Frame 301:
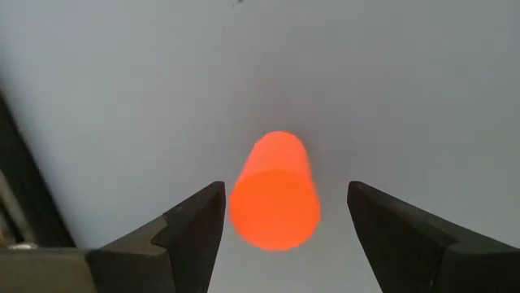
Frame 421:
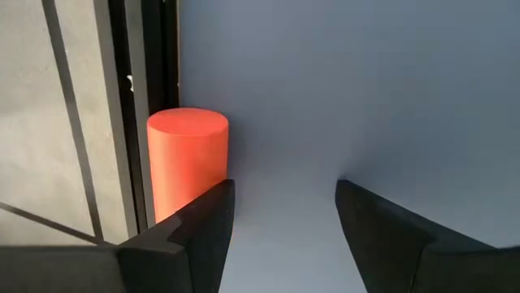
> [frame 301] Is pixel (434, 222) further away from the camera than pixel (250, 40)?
No
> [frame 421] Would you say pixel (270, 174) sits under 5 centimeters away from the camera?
No
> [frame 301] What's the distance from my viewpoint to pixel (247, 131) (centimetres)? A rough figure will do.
14 centimeters
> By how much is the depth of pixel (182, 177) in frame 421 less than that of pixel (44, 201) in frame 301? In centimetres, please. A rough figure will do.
6 centimeters
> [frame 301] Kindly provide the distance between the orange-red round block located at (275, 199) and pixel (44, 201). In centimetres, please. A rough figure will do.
16 centimeters
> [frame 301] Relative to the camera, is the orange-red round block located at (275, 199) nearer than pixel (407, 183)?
Yes
